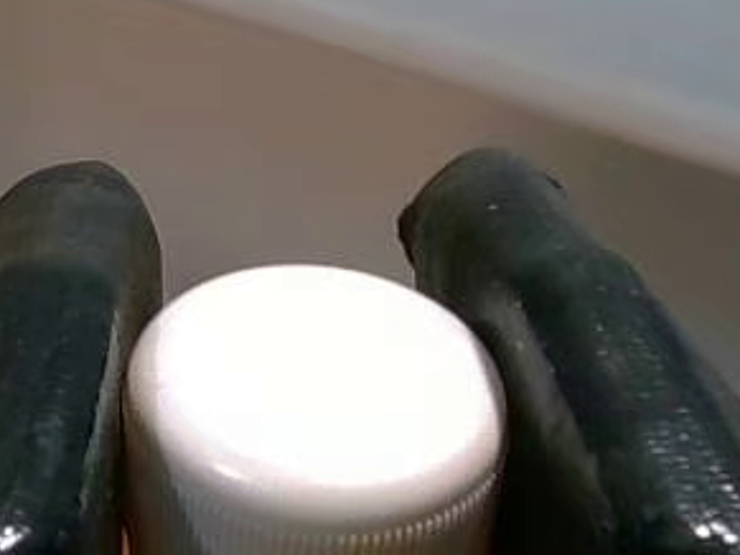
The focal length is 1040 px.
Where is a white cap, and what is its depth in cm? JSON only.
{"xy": [314, 411], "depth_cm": 6.7}
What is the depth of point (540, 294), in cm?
7.1
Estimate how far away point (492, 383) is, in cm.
7.0
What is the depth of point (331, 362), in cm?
7.0
